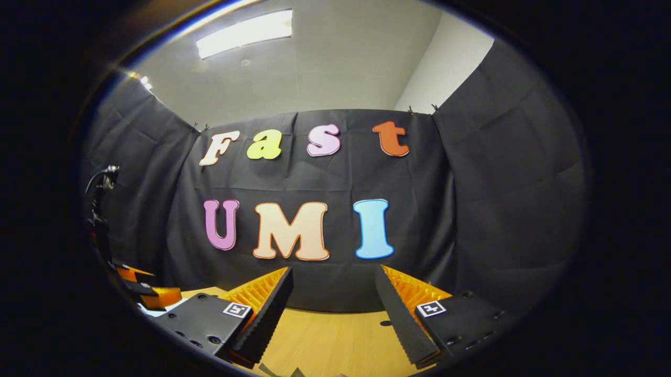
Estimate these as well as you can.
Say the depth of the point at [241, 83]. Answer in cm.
152.4 cm
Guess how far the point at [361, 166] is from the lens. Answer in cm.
86.0 cm
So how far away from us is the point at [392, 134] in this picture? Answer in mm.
921 mm
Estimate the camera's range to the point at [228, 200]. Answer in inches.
30.1 in
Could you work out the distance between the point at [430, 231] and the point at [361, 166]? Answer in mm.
523 mm
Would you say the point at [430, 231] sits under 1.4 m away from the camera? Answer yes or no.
Yes
